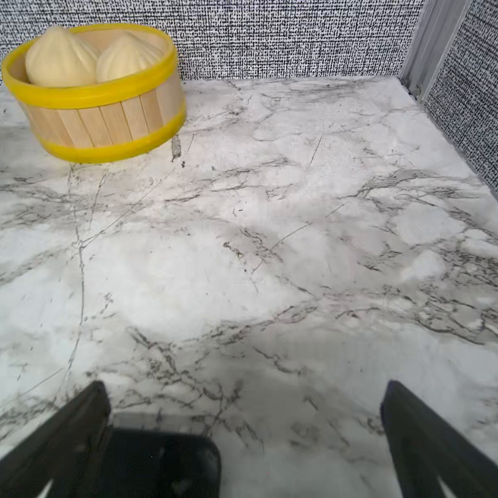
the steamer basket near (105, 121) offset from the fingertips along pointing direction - 208 millimetres
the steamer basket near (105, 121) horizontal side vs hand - Left
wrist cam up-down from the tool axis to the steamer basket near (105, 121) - Up 65 millimetres
